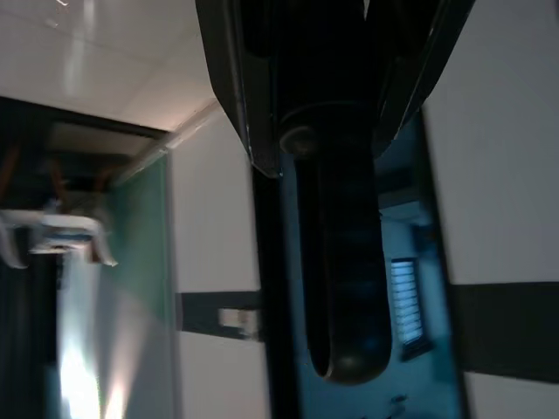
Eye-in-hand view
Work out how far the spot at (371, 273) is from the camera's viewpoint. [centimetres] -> Estimated at 6.6 centimetres.
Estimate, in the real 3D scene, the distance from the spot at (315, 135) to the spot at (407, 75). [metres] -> Around 0.021 metres.
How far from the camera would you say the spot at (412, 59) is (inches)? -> Roughly 2.6 inches from the viewpoint.
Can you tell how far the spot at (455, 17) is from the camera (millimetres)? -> Its depth is about 61 millimetres.
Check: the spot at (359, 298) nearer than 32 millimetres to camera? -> No.
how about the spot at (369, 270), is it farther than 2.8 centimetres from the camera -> Yes.
